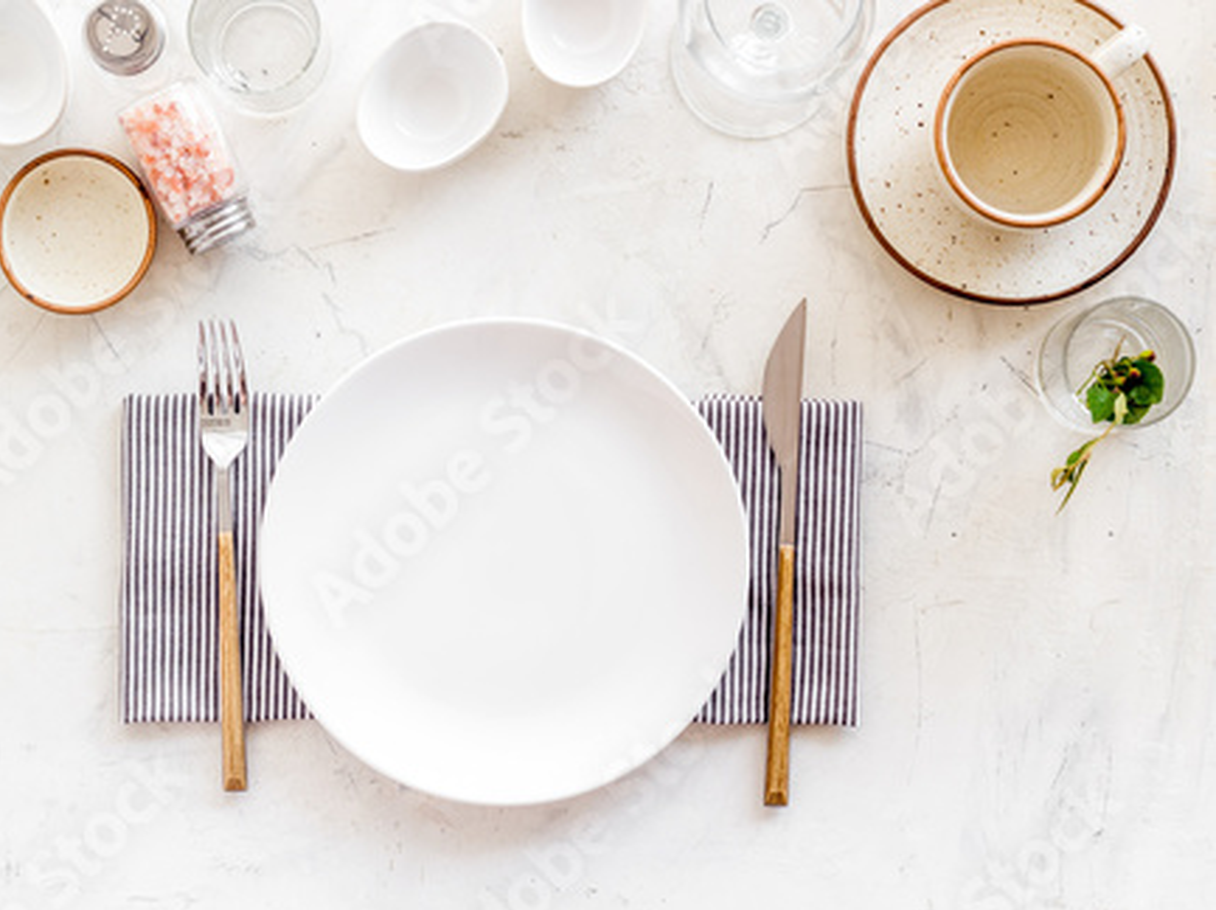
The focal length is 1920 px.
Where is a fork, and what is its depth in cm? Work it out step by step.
Pixel: (226, 450)
Endpoints: (214, 321), (237, 787)
Span in pixels = √((237 − 214)² + (787 − 321)²) = 467 px
Actual span ≈ 21.5 cm
Distance = focal length × actual span / span in pixels = 1920 × 21.5 / 467 = 88.4 cm
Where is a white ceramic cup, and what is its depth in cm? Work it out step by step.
Pixel: (1034, 127)
Endpoints: (959, 198), (1144, 32)
Span in pixels = √((1144 − 959)² + (198 − 32)²) = 249 px
Actual span ≈ 11.3 cm
Distance = focal length × actual span / span in pixels = 1920 × 11.3 / 249 = 87.1 cm
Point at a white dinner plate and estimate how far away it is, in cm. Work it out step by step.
Pixel: (506, 563)
Endpoints: (265, 535), (742, 591)
Span in pixels = √((742 − 265)² + (591 − 535)²) = 480 px
Actual span ≈ 22.0 cm
Distance = focal length × actual span / span in pixels = 1920 × 22.0 / 480 = 88.0 cm
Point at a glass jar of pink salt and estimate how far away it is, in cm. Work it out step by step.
Pixel: (189, 167)
Endpoints: (155, 94), (223, 242)
Span in pixels = √((223 − 155)² + (242 − 94)²) = 163 px
Actual span ≈ 7.4 cm
Distance = focal length × actual span / span in pixels = 1920 × 7.4 / 163 = 87.2 cm
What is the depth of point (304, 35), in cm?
89.4
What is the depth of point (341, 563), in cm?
87.3
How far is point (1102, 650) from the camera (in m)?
0.917
